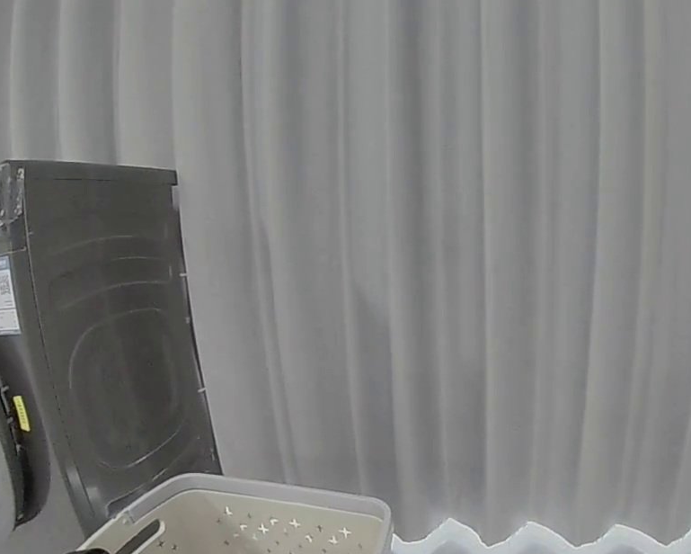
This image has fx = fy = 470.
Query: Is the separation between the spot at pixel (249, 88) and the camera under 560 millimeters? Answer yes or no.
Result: No
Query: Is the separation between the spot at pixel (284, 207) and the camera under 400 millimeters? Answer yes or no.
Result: No
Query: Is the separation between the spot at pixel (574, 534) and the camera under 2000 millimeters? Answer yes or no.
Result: Yes
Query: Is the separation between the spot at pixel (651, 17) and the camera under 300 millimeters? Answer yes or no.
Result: No
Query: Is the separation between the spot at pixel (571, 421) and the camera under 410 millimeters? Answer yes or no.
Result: No
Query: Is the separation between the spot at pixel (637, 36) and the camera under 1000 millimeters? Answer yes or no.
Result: Yes
